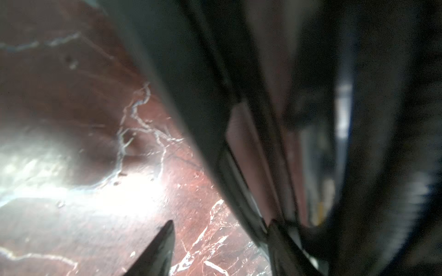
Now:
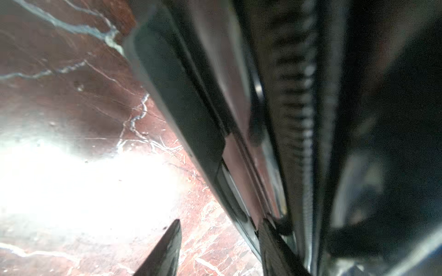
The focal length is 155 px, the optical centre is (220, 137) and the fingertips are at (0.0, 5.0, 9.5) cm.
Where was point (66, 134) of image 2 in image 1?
[58, 120]
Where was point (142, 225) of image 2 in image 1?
[146, 225]
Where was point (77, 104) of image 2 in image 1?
[69, 85]
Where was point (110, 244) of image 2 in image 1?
[112, 246]
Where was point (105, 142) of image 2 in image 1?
[103, 130]
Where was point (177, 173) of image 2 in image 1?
[183, 168]
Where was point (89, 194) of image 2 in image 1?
[86, 190]
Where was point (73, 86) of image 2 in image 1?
[65, 62]
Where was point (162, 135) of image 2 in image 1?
[168, 123]
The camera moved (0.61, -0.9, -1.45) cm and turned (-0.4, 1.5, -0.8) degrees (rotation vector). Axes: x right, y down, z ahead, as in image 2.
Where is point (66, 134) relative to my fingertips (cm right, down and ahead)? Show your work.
Match in image 1: (58, 120)
Lens distortion: small
With the camera's turn undone = (58, 120) rotated by (0.4, -1.5, 0.8) degrees = (49, 116)
Shift in y = 116 − 134 = -18 px
Pixels from centre = 116 − 137 = -21 px
Depth = (focal length × move down − pixels from centre × move ahead) / shift = (155 × (-0.9) − (-21) × (-1.45)) / (-18) = (-139.5 − 30.45) / (-18) = -169.95 / (-18) = 9.4 cm
Right of the camera = (x − centre x) × depth / focal length = (66 − 220) × 9.4 / 155 = -9.3 cm
Down from the camera = (y − centre y) × depth / focal length = (134 − 137) × 9.4 / 155 = -0.2 cm
Offset = (right, down, depth) − fingertips = (-9.3, -0.2, 9.4) − (0.0, 5.0, 9.5) = (-9.3, -5.2, -0.1) cm
Would the fingertips close on that exact spot? no
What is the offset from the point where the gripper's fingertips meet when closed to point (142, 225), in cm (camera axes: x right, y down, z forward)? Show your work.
Match in image 1: (146, 225)
Lens distortion: small
With the camera's turn undone = (146, 225) rotated by (0.4, -1.5, 0.8) degrees = (140, 224)
Shift in x = 140 − 142 = -2 px, too small to triangulate
Estimated depth ≈ 14.5 cm
Right of the camera ≈ -7.4 cm
Down from the camera ≈ 7.7 cm
Offset = (right, down, depth) − fingertips = (-7.4, 7.7, 14.5) − (0.0, 5.0, 9.5) = (-7.4, 2.7, 5.0) cm
Would the fingertips close on that exact spot? no
